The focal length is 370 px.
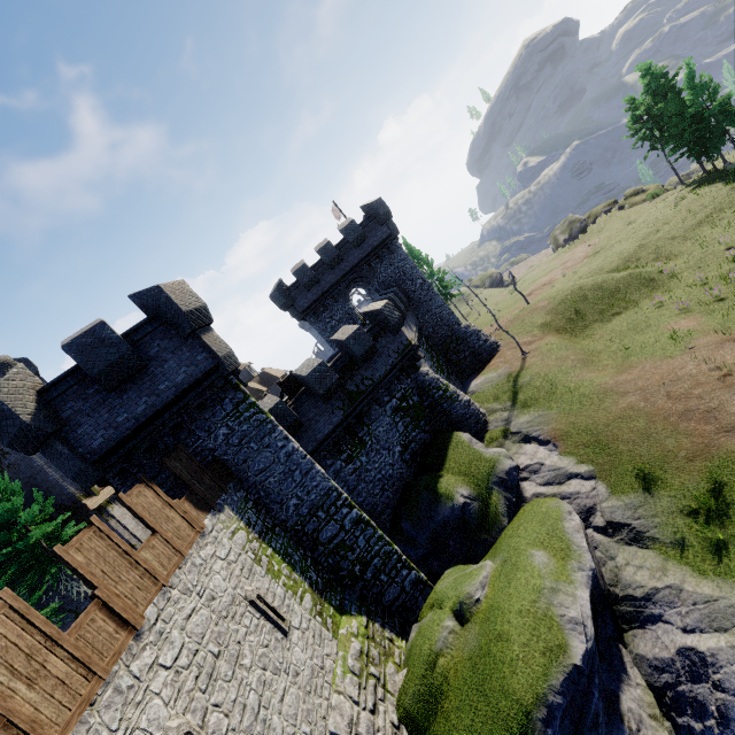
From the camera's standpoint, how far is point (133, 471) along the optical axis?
464 inches

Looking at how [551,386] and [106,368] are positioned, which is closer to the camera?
[106,368]

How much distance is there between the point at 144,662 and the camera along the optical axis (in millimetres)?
6797

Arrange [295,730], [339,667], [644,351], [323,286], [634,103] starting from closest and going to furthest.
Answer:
1. [295,730]
2. [339,667]
3. [644,351]
4. [323,286]
5. [634,103]

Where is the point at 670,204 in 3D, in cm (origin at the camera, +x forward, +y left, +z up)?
(3509, -2890, 1552)

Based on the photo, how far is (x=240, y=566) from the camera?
10344 mm

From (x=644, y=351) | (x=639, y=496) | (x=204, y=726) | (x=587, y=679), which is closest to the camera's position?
(x=204, y=726)

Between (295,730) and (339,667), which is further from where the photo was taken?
(339,667)

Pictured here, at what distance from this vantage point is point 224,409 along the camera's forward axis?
13.2 meters

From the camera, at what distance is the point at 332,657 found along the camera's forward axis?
35.5 ft

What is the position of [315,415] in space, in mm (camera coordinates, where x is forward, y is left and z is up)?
(19359, 2753, -2511)

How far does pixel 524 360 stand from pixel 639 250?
54.9 ft

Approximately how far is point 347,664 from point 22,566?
25622 mm

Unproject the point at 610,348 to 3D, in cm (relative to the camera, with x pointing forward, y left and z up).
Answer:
(2230, -1474, 115)

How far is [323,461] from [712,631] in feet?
50.1

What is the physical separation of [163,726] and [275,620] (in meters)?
3.74

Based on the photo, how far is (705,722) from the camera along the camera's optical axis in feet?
28.5

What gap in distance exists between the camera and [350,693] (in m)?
10.1

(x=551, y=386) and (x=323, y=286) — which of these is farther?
(x=323, y=286)

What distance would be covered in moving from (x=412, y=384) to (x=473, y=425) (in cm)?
446

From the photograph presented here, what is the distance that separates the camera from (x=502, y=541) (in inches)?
599

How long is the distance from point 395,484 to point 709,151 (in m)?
43.9

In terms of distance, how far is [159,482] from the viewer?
12.0 m
